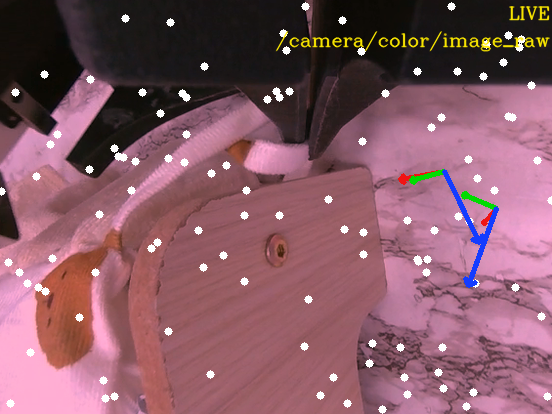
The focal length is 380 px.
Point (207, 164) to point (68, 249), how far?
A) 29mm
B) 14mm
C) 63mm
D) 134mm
C
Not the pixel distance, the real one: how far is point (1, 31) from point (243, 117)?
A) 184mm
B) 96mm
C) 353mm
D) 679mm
B
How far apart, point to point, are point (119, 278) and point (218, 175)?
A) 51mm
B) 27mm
A
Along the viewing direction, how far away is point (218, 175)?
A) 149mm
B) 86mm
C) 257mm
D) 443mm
A
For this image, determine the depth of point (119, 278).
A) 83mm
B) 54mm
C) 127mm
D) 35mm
C
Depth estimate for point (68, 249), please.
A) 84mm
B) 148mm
B
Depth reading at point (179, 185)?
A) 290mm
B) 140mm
B
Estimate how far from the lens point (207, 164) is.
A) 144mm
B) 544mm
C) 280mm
A
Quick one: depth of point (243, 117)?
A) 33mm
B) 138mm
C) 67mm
B
